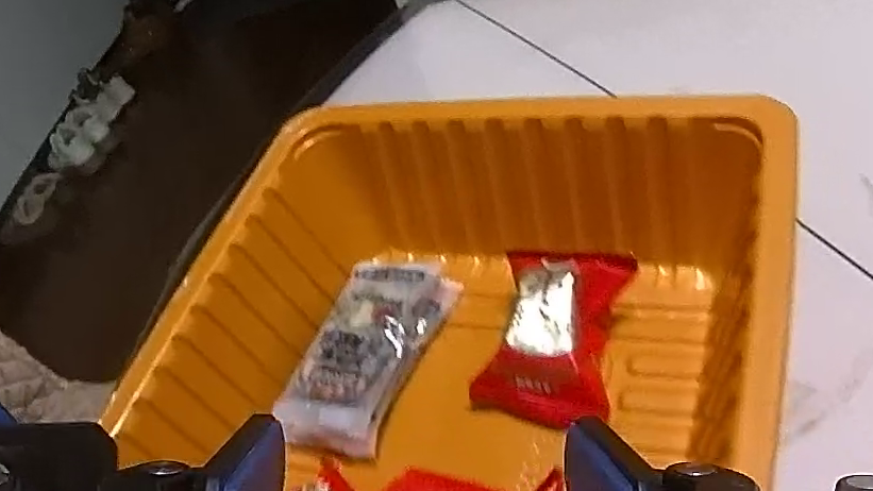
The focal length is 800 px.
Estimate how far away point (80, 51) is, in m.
2.402
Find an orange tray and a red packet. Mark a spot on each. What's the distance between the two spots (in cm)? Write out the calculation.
Orange tray: pixel (689, 185), depth ≈ 29.0 cm
Red packet: pixel (547, 377), depth ≈ 27.2 cm
Offset across the image ≈ 9.0 cm
Depth offset = 29.0 - 27.2 = 1.8 cm
Total distance = √(offset across the image² + depth offset²) = √(9.0² + 1.8²) = 9.2 cm
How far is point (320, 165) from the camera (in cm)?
34.8
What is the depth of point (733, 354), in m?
0.229
